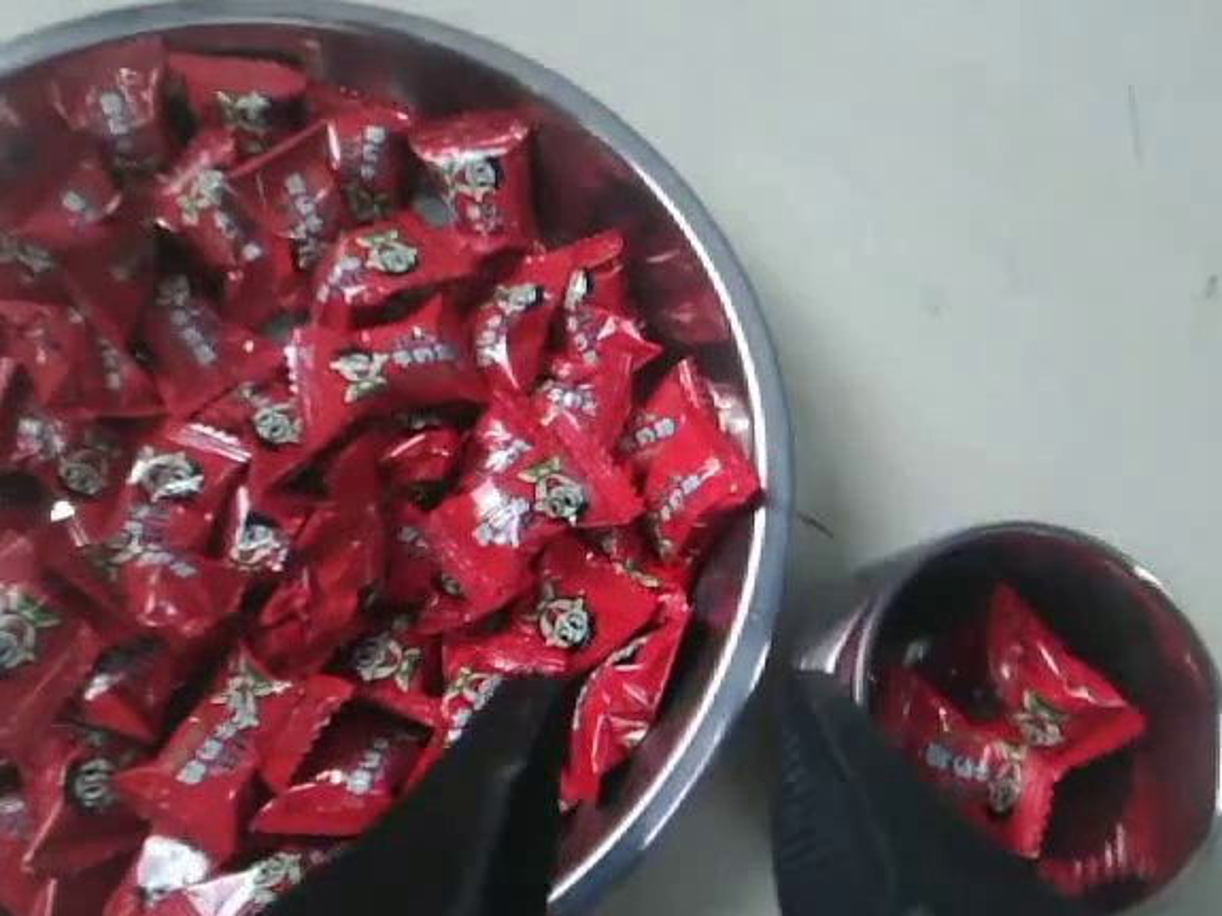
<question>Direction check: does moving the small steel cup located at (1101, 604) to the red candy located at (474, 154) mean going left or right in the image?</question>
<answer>left</answer>
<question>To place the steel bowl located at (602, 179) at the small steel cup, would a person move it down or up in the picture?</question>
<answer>down</answer>
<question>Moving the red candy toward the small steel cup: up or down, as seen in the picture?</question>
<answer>down</answer>
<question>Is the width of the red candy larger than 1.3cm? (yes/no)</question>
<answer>yes</answer>
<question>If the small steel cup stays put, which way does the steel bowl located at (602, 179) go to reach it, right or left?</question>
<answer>right</answer>
